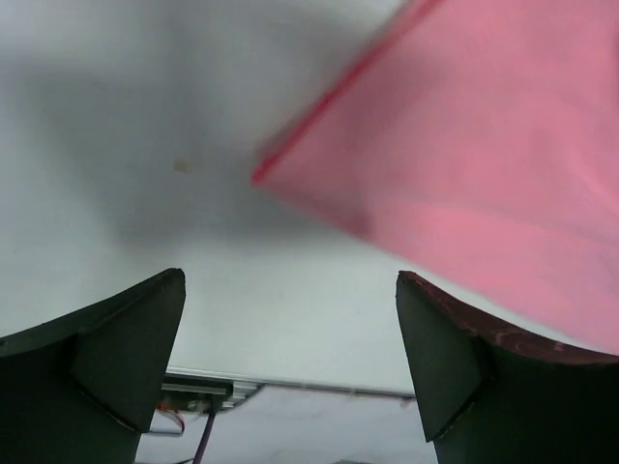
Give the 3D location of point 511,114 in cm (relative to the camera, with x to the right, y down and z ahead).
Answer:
(7.2, -4.2, 13.0)

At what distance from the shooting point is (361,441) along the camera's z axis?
0.56m

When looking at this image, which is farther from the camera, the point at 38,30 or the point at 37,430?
the point at 38,30

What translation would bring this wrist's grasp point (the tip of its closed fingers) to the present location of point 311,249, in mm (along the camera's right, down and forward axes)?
(10, -10, 40)

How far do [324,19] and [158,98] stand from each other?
0.06 metres

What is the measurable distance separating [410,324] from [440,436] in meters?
0.04

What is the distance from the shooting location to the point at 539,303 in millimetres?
248

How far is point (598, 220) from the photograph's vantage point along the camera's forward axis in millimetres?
179

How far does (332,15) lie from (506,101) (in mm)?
65

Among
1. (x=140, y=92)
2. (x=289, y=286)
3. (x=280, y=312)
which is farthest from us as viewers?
(x=280, y=312)

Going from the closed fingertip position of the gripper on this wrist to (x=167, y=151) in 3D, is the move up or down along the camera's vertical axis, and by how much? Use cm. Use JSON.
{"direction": "up", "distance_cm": 4.7}

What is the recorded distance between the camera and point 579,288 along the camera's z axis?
0.765ft

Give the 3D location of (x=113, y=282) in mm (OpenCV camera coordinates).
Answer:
(-101, 25, 202)

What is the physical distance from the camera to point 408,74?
118 millimetres

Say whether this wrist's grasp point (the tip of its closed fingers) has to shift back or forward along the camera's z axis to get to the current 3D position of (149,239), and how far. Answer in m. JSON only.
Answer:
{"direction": "forward", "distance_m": 0.026}

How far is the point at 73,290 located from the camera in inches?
8.08

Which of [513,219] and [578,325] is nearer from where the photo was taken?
[513,219]

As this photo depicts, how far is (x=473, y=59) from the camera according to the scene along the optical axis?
0.11 meters

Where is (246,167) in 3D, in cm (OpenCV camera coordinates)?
(-2.1, -2.6, 14.6)

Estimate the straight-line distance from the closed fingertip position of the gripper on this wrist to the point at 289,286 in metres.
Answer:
0.07

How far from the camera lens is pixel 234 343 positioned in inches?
10.64

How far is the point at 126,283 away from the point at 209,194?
85mm

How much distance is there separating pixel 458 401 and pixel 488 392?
17mm

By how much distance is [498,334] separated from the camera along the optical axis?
8.3 cm

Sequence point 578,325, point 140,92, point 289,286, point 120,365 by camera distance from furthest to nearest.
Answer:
point 578,325 → point 289,286 → point 140,92 → point 120,365

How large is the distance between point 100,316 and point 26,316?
0.17 m

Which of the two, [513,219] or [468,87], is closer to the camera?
[468,87]
